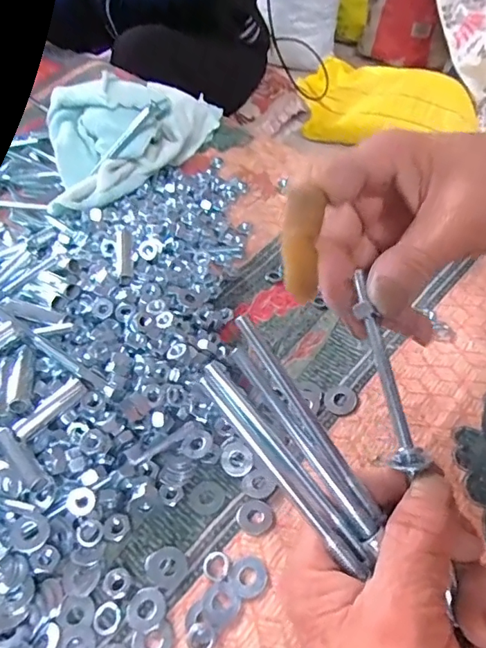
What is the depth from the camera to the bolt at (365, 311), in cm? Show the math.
Edges: (353, 277), (423, 472)
True span parallel to the image plane: about 8.8 cm
Apparent span = sqrt((423 - 353)^2 + (472 - 277)^2) = 207 px
Focal length: about 490 px
Depth = focal length * true span / apparent span = 490 * 8.8 / 207 = 20.8 cm
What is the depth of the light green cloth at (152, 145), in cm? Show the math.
Edges: (46, 123), (220, 123)
True span parallel to the image plane: about 16.1 cm
Apparent span = 220 - 46 = 174 px
Depth = focal length * true span / apparent span = 490 * 16.1 / 174 = 45.3 cm
